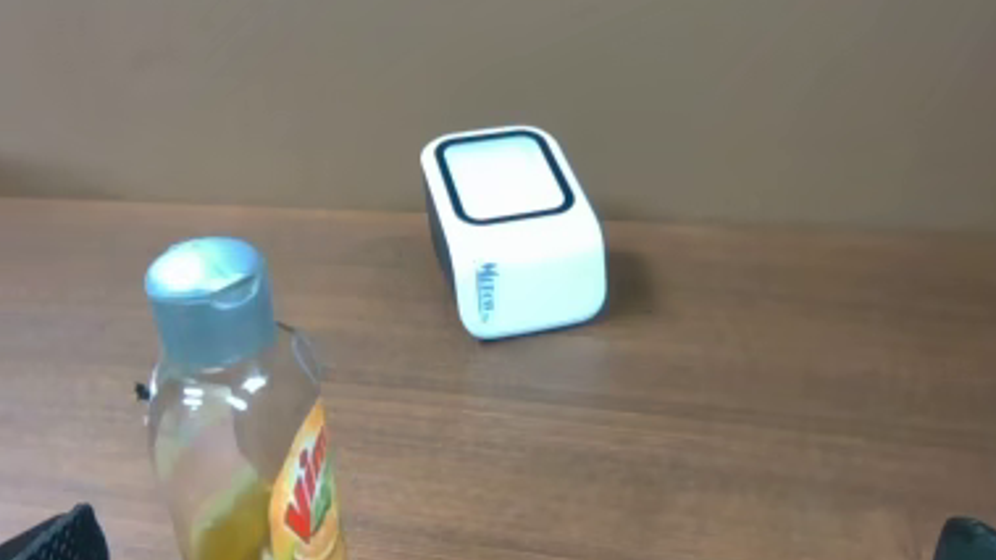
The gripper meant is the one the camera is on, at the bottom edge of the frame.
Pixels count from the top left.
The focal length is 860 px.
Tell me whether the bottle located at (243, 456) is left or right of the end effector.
Left
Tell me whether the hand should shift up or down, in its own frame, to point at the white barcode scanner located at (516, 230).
Down
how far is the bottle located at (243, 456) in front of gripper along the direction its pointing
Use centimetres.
11.2 cm
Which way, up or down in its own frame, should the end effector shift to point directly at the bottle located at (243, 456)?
Down
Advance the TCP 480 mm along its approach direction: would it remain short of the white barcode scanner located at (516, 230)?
No
